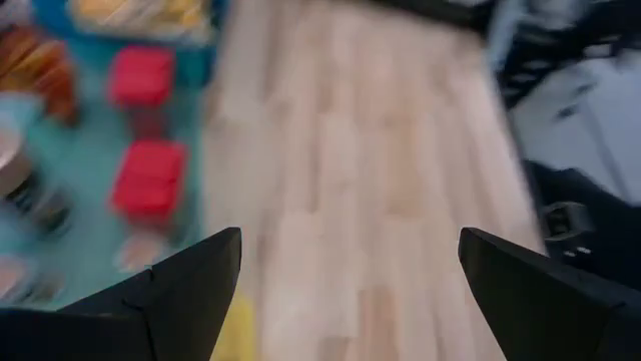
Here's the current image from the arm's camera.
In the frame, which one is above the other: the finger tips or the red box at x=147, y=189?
In the frame, the red box at x=147, y=189 is above the finger tips.
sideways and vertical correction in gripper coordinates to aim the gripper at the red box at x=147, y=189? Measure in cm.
Go 14.9 cm left and 3.5 cm down.
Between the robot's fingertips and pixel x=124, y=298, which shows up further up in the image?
The robot's fingertips are further up in the image.
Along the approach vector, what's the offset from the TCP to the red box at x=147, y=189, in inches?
5.6 in.
